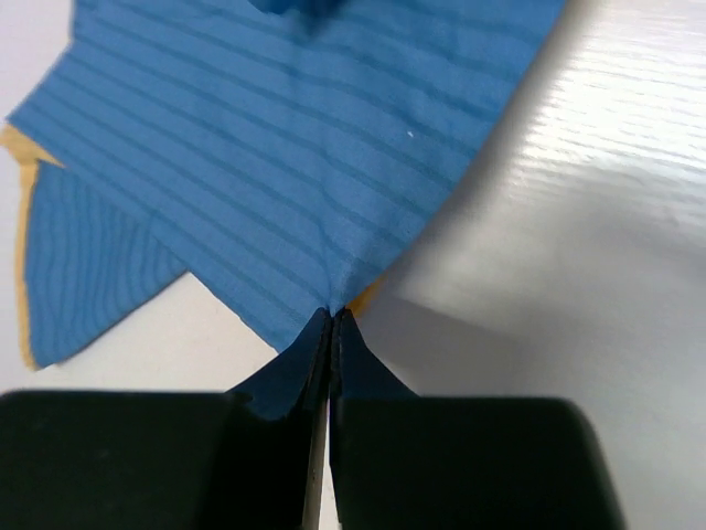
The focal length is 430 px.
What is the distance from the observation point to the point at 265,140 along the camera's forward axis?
0.644 feet

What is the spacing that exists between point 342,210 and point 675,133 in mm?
112

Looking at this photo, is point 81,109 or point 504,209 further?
point 81,109

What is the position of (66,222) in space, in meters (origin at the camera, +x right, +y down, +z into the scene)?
(-0.194, -0.033, 0.289)

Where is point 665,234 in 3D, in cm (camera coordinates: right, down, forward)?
(9.8, -1.2, 13.4)

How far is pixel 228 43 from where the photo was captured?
20.2cm

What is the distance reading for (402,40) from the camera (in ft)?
0.523

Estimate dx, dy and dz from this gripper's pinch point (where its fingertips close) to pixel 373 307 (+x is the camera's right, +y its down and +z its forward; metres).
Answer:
(0.015, -0.001, 0.038)

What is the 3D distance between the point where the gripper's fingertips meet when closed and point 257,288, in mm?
69

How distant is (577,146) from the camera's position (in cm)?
14.3

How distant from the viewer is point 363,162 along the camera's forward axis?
0.168m

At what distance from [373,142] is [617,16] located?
8.6 cm

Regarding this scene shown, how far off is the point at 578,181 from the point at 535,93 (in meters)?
0.033

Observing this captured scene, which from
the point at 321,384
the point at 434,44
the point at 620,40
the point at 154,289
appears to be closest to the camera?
the point at 321,384

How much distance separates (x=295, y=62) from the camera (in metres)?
0.184

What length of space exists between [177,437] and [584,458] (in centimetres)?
3.0

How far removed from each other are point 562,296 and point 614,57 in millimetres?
78

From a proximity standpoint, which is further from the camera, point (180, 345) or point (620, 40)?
point (180, 345)

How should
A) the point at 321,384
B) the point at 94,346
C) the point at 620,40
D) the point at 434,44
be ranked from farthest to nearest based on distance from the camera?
the point at 94,346
the point at 434,44
the point at 620,40
the point at 321,384

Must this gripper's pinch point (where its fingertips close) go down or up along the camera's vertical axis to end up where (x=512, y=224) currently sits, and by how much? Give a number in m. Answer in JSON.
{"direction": "up", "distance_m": 0.034}

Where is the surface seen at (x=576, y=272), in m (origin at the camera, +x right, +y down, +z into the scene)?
(0.077, 0.000, 0.149)

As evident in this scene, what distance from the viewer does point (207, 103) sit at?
0.693 ft

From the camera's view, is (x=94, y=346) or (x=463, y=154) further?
(x=94, y=346)

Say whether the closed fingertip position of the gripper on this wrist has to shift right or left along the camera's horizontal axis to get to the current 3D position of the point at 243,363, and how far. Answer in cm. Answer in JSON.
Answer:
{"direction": "left", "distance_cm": 5.3}

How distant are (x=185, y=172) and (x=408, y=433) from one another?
0.720 ft

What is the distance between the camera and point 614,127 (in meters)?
0.137

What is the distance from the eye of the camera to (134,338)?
280 millimetres
